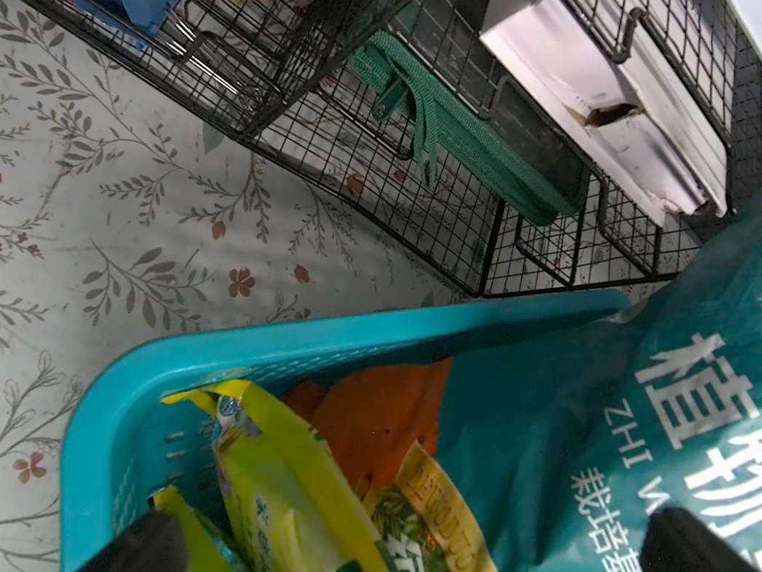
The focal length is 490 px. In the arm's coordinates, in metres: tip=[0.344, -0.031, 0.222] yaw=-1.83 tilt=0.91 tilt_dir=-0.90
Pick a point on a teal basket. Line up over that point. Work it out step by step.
Teal basket: pixel (288, 354)
Where the gripper would land: (164, 432)
Gap right in the picture ≈ 0.021 m
Gap up in the picture ≈ 0.034 m
Picture right, in the arm's axes = (cos(yaw), sin(yaw)) = (cos(-1.83), sin(-1.83)) = (-0.256, -0.967)
Picture up, in the arm's axes = (-sin(yaw), cos(yaw)) = (0.967, -0.256)
Move = gap right × picture right + gap up × picture up = 0.021 × (-0.256, -0.967) + 0.034 × (0.967, -0.256) = (0.028, -0.029) m
Target = tip + move = (0.344, -0.031) + (0.028, -0.029) = (0.372, -0.060) m
Length of the move = √(0.028² + (-0.029)²) = 0.040 m
Lined up before moving (within 0.02 m)? 0.040 ≥ 0.02, so no
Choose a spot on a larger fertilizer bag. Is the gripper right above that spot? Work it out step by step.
Larger fertilizer bag: pixel (712, 403)
Where the gripper would land: (164, 432)
Gap right in the picture ≈ 0.117 m
Gap up in the picture ≈ 0.019 m
Picture right, in the arm's axes = (cos(yaw), sin(yaw)) = (cos(-1.83), sin(-1.83)) = (-0.256, -0.967)
Picture up, in the arm's axes = (-sin(yaw), cos(yaw)) = (0.967, -0.256)
Move = gap right × picture right + gap up × picture up = 0.117 × (-0.256, -0.967) + 0.019 × (0.967, -0.256) = (-0.012, -0.118) m
Target = tip + move = (0.344, -0.031) + (-0.012, -0.118) = (0.332, -0.149) m
Length of the move = √((-0.012)² + (-0.118)²) = 0.119 m
Lined up (within 0.02 m)? 0.119 ≥ 0.02, so no
